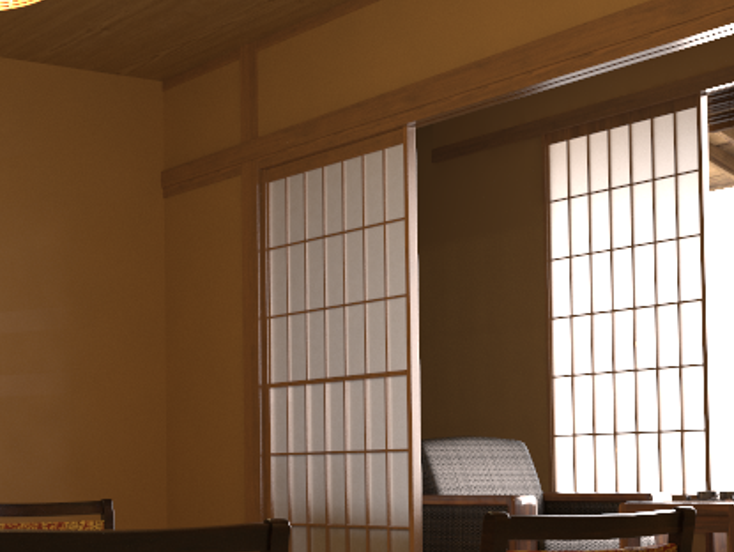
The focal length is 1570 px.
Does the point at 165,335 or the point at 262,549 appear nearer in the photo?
the point at 262,549

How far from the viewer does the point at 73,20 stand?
6.50 metres

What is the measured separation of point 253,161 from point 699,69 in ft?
6.58

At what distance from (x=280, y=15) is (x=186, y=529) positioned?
15.1ft

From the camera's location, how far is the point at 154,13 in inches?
254

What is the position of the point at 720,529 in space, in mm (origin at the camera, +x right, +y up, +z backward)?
(1212, -875, -5447)

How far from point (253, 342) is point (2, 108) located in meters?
1.56

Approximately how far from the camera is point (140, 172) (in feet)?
24.3

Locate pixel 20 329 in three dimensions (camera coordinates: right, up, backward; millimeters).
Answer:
(-1549, -238, -6923)

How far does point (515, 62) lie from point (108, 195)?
2453 millimetres

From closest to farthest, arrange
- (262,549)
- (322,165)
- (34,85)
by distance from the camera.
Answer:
(262,549)
(322,165)
(34,85)

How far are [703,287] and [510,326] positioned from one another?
1.24 meters

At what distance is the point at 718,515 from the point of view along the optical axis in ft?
17.9

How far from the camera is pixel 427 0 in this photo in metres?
5.99

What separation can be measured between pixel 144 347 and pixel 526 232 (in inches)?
79.4

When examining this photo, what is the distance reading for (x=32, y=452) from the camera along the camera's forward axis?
6.89 meters

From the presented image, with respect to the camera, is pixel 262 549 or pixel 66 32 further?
pixel 66 32

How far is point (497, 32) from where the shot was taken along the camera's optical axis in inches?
223

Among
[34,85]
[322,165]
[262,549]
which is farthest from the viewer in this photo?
[34,85]

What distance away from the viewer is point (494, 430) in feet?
26.3

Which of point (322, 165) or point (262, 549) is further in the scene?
point (322, 165)

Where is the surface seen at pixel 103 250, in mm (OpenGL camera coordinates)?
(-1221, 120, -7229)

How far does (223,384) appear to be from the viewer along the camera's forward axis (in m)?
6.95
